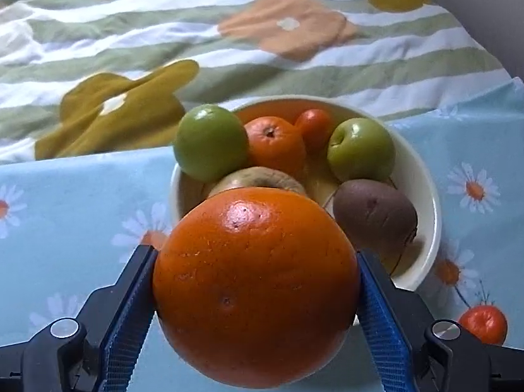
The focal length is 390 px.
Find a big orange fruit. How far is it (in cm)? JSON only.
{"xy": [257, 282], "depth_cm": 8.8}
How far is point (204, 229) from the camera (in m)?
0.097
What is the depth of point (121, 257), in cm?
26.7
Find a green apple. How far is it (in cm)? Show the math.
Location: (362, 151)
Edges: (327, 149), (394, 149)
Apparent size = 394 - 327 = 67 px
True size ~ 5.3 cm
Depth = focal length * true size / apparent size = 390 * 5.3 / 67 = 30.9 cm
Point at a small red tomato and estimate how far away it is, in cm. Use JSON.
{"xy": [485, 321], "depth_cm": 21.7}
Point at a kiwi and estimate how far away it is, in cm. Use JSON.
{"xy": [373, 213], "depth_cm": 25.5}
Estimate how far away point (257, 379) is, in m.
0.092
